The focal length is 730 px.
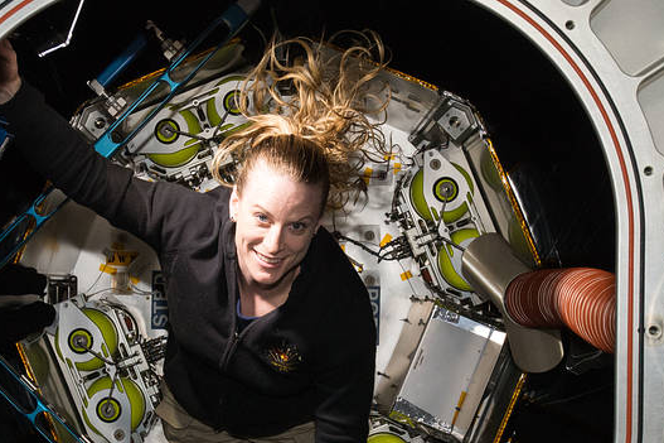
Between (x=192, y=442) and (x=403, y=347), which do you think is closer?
(x=192, y=442)

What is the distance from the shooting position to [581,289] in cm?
206

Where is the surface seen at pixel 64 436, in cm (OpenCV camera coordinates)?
(-91, 73, 236)

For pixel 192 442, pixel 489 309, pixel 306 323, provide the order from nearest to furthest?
pixel 306 323
pixel 192 442
pixel 489 309

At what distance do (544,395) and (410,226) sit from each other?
753mm

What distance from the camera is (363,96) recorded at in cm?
248

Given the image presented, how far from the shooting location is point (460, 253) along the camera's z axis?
107 inches

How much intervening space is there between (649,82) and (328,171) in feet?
2.77

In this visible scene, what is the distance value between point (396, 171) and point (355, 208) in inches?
7.9

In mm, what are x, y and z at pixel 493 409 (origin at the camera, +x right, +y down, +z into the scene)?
(566, 669, 2592)

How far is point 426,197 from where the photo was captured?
2.72 m

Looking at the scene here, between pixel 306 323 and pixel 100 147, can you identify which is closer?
pixel 306 323

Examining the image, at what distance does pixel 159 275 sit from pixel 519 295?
126 cm

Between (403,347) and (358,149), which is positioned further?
(403,347)

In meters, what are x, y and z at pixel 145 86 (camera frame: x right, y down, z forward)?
(-0.65, -0.46, 2.50)

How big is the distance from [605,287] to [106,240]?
5.53 feet

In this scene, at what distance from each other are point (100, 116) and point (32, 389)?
959 mm

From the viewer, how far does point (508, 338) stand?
8.32ft

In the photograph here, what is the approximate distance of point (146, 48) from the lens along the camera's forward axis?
96.7 inches

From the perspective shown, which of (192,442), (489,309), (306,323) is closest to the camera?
(306,323)

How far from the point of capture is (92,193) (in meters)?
1.83

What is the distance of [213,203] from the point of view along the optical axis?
6.17ft

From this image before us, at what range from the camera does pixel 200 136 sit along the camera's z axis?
262 cm
